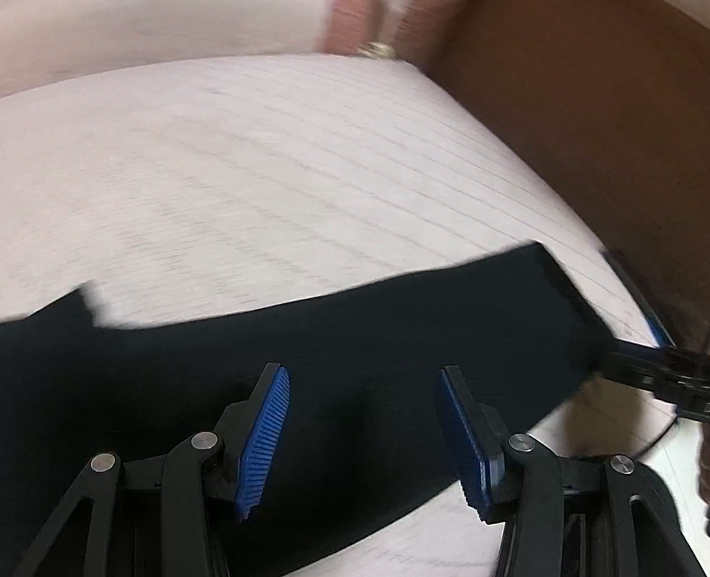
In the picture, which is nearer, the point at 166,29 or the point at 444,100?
the point at 166,29

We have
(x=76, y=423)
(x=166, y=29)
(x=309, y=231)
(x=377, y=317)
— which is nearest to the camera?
(x=76, y=423)

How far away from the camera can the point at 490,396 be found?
20.3 cm

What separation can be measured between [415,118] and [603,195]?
27.7cm

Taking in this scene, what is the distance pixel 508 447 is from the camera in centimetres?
7.4

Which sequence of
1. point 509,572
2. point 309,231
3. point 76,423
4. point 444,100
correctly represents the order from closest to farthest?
point 509,572, point 76,423, point 309,231, point 444,100

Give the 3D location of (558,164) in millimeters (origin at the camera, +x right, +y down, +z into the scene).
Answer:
(296, -180, 434)

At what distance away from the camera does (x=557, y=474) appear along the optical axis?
6.1 cm

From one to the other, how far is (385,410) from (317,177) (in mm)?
197

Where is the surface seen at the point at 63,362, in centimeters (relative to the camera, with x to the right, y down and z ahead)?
(-15.3, 3.9, 13.7)

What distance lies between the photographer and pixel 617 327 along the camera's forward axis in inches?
11.25

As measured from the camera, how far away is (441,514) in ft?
0.519

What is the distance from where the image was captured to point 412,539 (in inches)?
5.81

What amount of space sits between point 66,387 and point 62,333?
35 millimetres

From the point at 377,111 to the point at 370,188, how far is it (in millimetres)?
166

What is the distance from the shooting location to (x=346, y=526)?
0.138 m

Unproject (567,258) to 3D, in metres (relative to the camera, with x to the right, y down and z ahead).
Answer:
(0.227, -0.032, 0.331)

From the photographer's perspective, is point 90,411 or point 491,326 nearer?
point 90,411

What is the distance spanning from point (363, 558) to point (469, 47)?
73.9 centimetres

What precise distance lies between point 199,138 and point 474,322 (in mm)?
278

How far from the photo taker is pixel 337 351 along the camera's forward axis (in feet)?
0.637

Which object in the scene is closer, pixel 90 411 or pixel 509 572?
pixel 509 572

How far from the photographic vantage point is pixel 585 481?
0.203 ft
